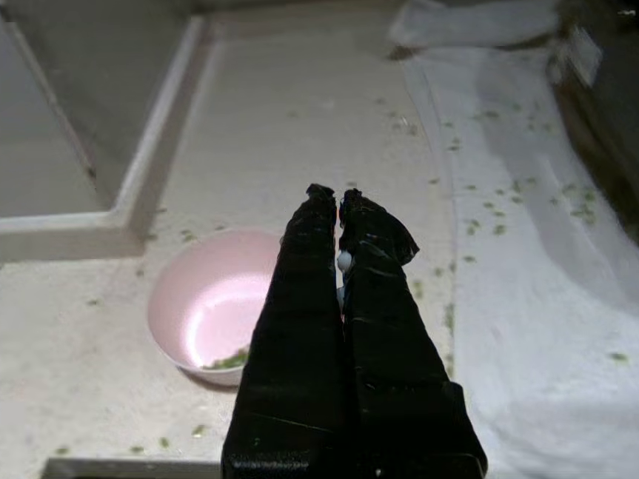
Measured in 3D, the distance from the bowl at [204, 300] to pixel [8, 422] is 163 millimetres.
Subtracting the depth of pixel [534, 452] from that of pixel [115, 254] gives 130 millimetres.
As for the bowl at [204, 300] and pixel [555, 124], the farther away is pixel [555, 124].
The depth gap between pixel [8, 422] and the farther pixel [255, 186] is 152 millimetres.
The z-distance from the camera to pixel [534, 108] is 521 millimetres.
